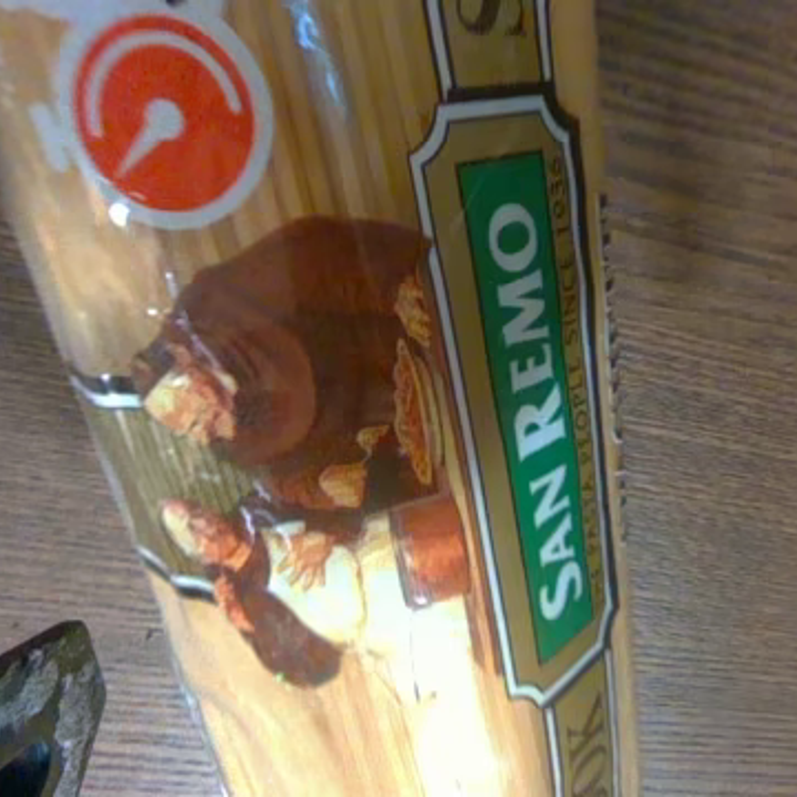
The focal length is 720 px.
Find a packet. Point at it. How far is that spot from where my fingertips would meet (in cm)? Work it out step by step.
Where the fingertips would meet: pixel (477, 660), depth ≈ 9.5 cm
Packet: pixel (299, 169), depth ≈ 7.2 cm
Forward = object depth − fingertip depth = 7.2 − 9.5 = -2.3 cm
Right of the fingertips ≈ -1.8 cm
Down from the fingertips ≈ -5.8 cm
Distance = √(forward² + right² + down²) = √((-2.3)² + (-1.8)² + (-5.8)²) = 6.5 cm
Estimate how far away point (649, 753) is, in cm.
16.5
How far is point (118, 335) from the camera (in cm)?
7.9
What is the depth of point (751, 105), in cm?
12.2
